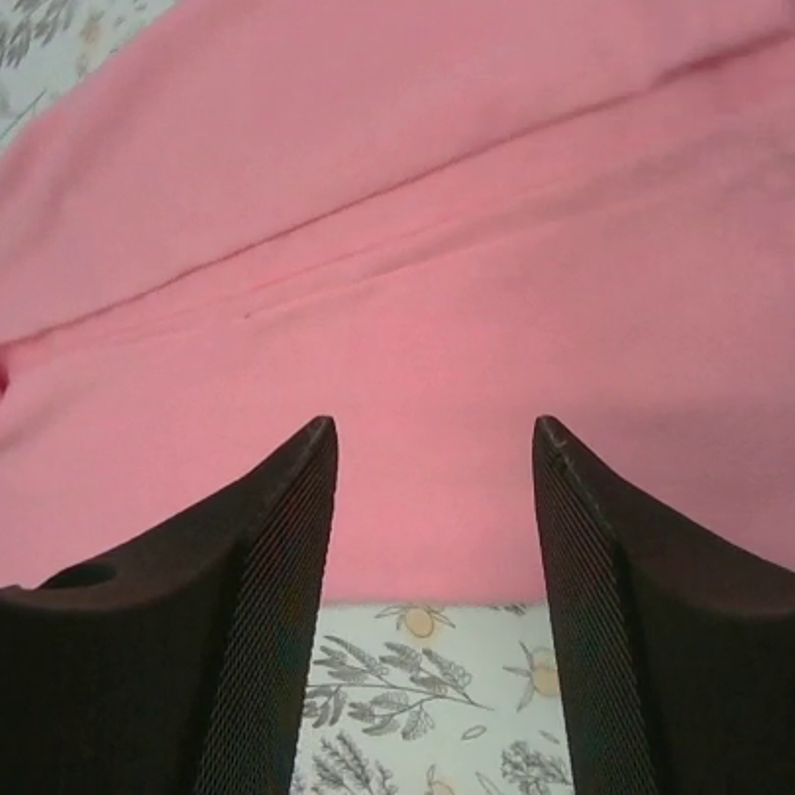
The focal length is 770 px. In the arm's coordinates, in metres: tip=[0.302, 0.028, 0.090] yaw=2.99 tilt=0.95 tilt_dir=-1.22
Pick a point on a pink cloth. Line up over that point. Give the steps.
Pink cloth: pixel (499, 152)
Where the gripper would land: (591, 384)
Gap right in the image ~ -0.028 m
Gap up in the image ~ 0.065 m
Image right, in the arm's axes = (cos(yaw), sin(yaw)) = (cos(2.99), sin(2.99)) = (-0.989, 0.151)
Image up, in the arm's axes = (-sin(yaw), cos(yaw)) = (-0.151, -0.989)
Move = gap right * image right + gap up * image up = -0.028 * (-0.989, 0.151) + 0.065 * (-0.151, -0.989) = (0.018, -0.069) m
New position = tip + move = (0.302, 0.028) + (0.018, -0.069) = (0.320, -0.041) m
Distance to move = sqrt(0.018**2 + (-0.069)**2) = 0.071 m
Lined up to begin with (within 0.02 m)? 0.071 >= 0.02, so no
